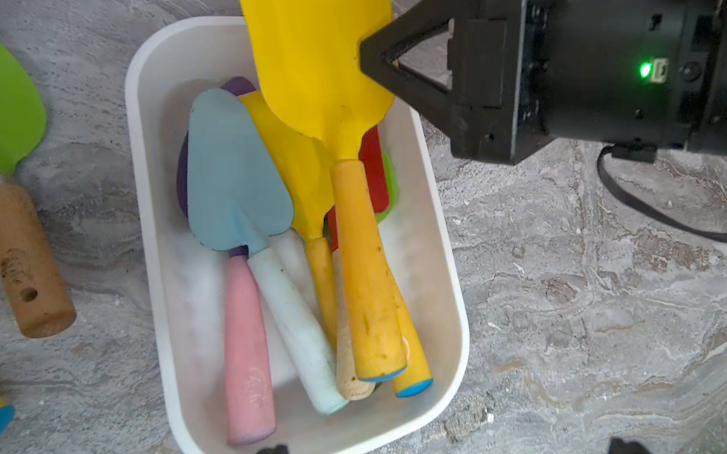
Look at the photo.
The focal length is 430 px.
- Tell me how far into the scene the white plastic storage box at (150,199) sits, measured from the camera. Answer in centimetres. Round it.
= 24
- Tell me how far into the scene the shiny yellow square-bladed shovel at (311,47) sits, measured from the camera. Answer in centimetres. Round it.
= 20
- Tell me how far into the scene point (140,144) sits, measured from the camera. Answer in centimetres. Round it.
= 24
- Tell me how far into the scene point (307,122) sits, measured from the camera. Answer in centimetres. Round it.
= 21
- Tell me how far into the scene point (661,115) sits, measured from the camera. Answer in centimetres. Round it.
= 12
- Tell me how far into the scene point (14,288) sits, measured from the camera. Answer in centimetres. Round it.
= 25
